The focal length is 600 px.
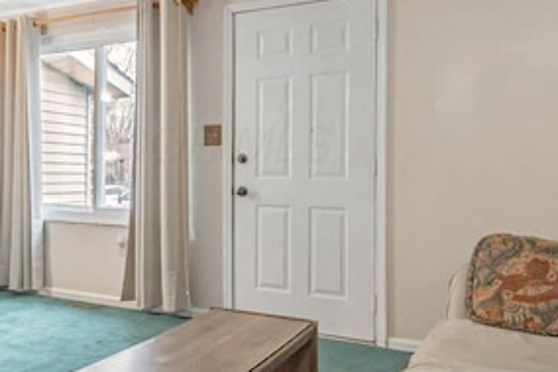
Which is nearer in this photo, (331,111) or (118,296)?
(331,111)

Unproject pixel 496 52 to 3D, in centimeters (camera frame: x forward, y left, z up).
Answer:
(334, -115, 73)

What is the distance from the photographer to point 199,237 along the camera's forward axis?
4100 mm

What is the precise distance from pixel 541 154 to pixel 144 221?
2430 mm

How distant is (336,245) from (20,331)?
78.9 inches

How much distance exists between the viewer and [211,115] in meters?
4.03

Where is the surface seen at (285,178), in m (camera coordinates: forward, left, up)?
(3.82, -0.03, 0.06)

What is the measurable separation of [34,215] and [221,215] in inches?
63.4

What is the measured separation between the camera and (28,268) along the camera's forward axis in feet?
15.1

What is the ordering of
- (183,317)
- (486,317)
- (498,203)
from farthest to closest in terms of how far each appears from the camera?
(183,317) > (498,203) > (486,317)

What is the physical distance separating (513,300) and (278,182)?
1762 millimetres

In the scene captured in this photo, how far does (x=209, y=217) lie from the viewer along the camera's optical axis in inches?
160

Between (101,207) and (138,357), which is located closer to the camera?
(138,357)

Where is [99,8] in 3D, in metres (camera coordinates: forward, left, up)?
(4.32, 1.37, 1.35)

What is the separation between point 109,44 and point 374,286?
261cm

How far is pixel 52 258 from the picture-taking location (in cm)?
464

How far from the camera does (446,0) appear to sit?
3.42m

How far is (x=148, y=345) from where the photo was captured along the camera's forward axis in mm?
2112

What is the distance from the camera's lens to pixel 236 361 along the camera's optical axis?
6.52ft

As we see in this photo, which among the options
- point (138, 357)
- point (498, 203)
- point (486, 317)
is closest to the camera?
point (138, 357)

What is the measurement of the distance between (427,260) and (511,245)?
40.1 inches

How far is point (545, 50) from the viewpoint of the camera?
3255 mm

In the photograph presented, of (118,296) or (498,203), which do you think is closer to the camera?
(498,203)
